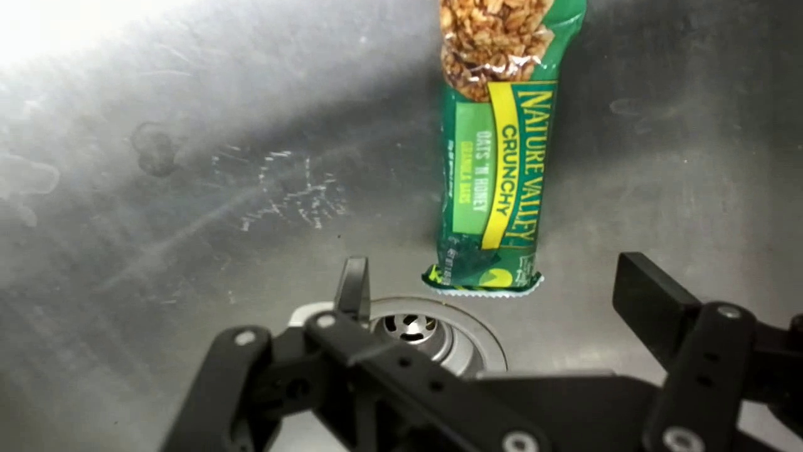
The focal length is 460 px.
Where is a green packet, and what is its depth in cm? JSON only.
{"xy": [497, 102], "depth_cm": 16.2}
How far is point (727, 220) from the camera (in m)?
0.21
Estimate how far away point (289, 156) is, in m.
0.20
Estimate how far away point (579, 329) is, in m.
0.24
